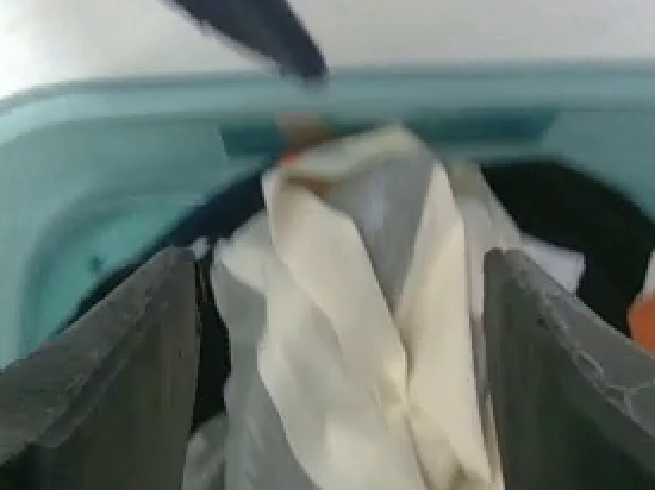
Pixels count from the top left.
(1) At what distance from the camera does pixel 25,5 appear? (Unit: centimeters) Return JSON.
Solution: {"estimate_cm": 43.0}
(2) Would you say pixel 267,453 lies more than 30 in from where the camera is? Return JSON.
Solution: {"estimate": false}
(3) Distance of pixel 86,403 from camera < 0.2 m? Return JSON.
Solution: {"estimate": true}
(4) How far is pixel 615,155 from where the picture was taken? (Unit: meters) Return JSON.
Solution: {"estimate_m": 0.398}
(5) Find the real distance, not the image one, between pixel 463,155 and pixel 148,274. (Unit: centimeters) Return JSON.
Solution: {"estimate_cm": 26.7}
